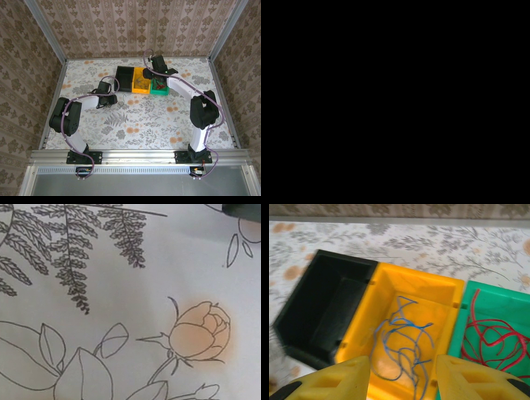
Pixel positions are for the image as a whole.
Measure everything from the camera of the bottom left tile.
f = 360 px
depth of the surface at <33, 312>
Answer in cm. Answer in a sentence. -> The z-distance from the camera to the surface at <33, 312> is 9.4 cm.
what is distance between the surface at <42, 338> and the surface at <154, 391>
Answer in cm. Answer in a sentence. -> Measured point to point, the surface at <42, 338> and the surface at <154, 391> are 3.3 cm apart.
Depth estimate for the surface at <154, 391>, please. Answer in cm. Answer in a sentence. -> By my estimate, the surface at <154, 391> is 9.8 cm from the camera.
Let me know the depth of the surface at <42, 338>. Answer in cm. Answer in a sentence. -> The range from the camera to the surface at <42, 338> is 9.3 cm.
does the camera sit more than 4.8 cm from the surface at <128, 392> -> Yes
How far is the surface at <5, 261> from where the picture was taken, in cm? Answer in a sentence. -> Looking through the camera, the surface at <5, 261> is about 9.4 cm away.
Depth reading at the surface at <22, 297>, in cm? Answer in a sentence. -> The camera sees the surface at <22, 297> at a depth of 9.3 cm.
What's the distance to the surface at <108, 287> from the camera position, in cm? Answer in a sentence. -> By my estimate, the surface at <108, 287> is 9.8 cm from the camera.
